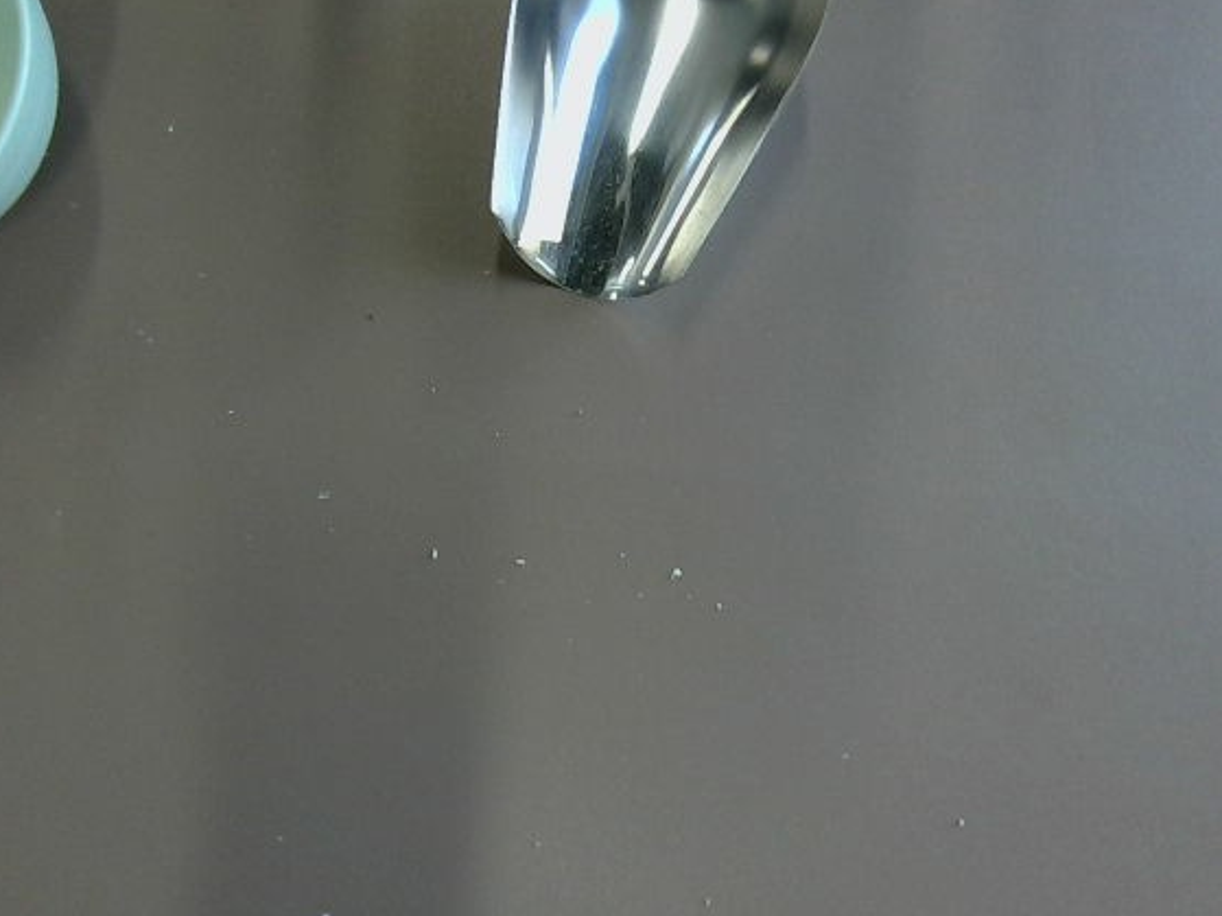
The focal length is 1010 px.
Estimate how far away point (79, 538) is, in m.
0.340
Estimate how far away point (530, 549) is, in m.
0.336
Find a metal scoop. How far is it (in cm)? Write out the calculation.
Position in the image: (670, 5)
Opposite edges: (507, 67), (780, 101)
Span in pixels = sqrt((780 - 507)^2 + (101 - 67)^2) = 275 px
Physical span: about 8.7 cm
Distance = focal length * physical span / span in pixels = 1010 * 8.7 / 275 = 32.0 cm
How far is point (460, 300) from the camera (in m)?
0.343
